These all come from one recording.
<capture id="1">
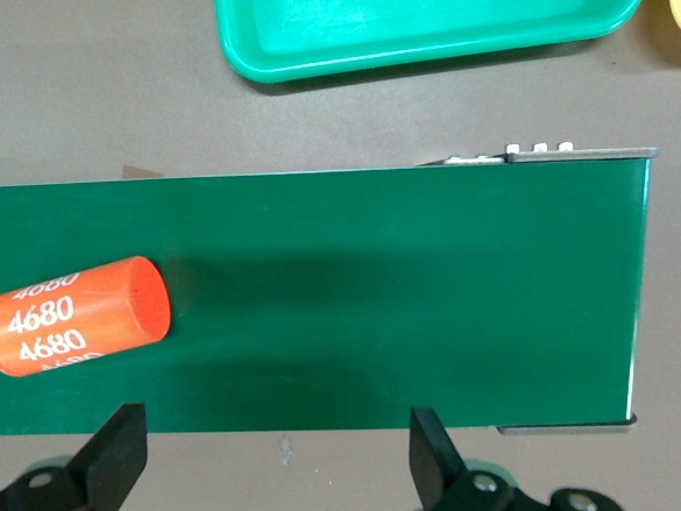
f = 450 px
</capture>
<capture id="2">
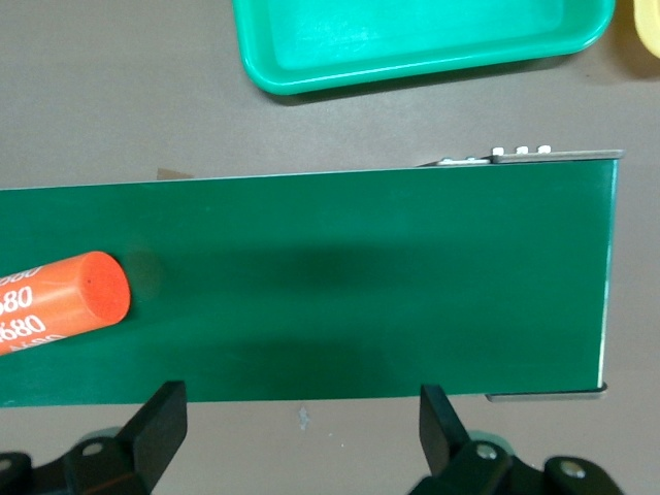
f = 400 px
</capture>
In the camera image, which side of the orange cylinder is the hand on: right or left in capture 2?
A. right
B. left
A. right

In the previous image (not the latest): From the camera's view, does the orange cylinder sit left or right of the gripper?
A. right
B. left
B. left

